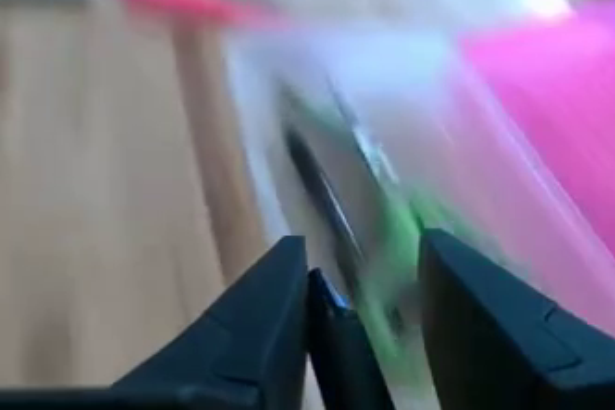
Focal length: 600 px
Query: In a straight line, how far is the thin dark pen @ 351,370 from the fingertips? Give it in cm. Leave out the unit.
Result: 2.7
